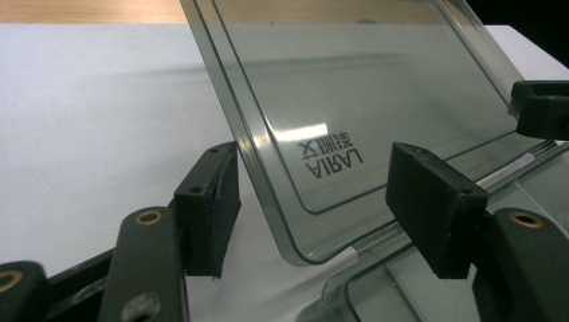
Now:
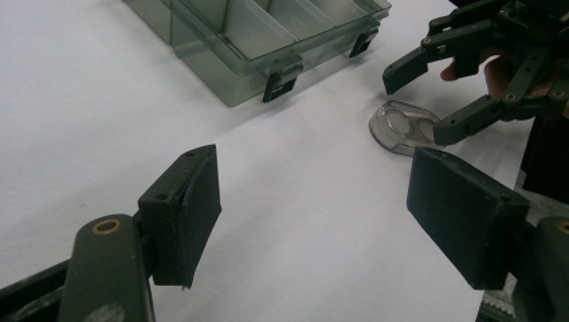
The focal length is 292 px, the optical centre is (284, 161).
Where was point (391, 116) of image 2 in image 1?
out of view
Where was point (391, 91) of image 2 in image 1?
out of view
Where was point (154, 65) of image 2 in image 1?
out of view
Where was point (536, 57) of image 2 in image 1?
out of view
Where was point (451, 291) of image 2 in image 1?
out of view
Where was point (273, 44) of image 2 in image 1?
out of view
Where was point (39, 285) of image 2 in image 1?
on the gripper
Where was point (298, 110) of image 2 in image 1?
out of view
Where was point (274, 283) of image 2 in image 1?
out of view
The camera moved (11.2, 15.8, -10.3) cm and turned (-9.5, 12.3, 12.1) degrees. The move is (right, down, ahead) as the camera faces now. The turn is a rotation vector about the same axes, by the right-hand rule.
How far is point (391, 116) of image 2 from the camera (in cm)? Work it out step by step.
Match in image 1: out of view, so can't triangulate
Depth by eye ~ 22.1 cm
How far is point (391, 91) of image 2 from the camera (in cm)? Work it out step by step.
Match in image 1: out of view, so can't triangulate
Depth by eye ~ 25.5 cm
